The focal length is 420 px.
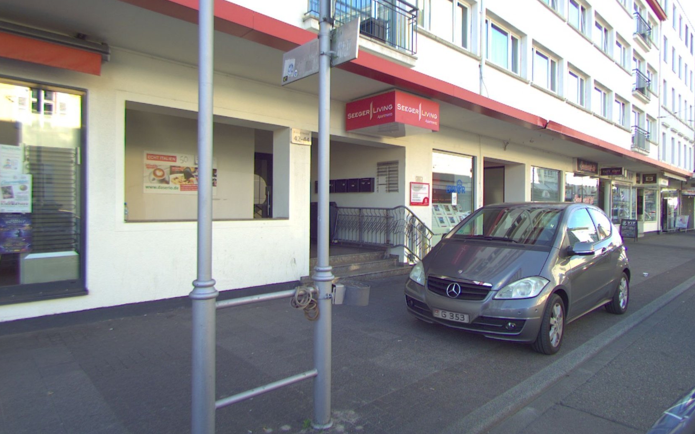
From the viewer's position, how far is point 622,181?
19.9 m

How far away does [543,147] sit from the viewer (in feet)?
45.5

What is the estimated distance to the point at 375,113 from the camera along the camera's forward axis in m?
7.06

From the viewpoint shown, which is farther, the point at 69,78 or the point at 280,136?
the point at 280,136

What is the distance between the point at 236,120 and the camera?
261 inches

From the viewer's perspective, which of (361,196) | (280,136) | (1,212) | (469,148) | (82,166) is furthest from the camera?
(469,148)

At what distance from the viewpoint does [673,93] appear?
27549 millimetres

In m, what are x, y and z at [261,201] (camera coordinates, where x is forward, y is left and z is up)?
(9.00, 1.86, 0.33)

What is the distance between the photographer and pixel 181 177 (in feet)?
25.4

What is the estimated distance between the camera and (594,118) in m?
17.1

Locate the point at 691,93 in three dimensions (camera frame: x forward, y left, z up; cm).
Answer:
(3182, -2637, 910)

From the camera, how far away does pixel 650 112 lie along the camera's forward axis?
2407 cm

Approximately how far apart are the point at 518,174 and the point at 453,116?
17.0ft

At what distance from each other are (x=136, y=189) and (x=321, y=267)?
3.52 metres

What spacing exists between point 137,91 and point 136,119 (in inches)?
83.1

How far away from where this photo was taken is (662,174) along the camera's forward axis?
21.3 m

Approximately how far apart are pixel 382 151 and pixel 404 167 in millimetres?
753

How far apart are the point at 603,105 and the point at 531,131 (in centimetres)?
1042

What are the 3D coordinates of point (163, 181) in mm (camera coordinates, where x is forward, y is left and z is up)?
(7532, 3354, 630)

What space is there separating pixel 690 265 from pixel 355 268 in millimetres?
9523

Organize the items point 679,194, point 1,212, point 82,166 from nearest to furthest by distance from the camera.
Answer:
1. point 1,212
2. point 82,166
3. point 679,194
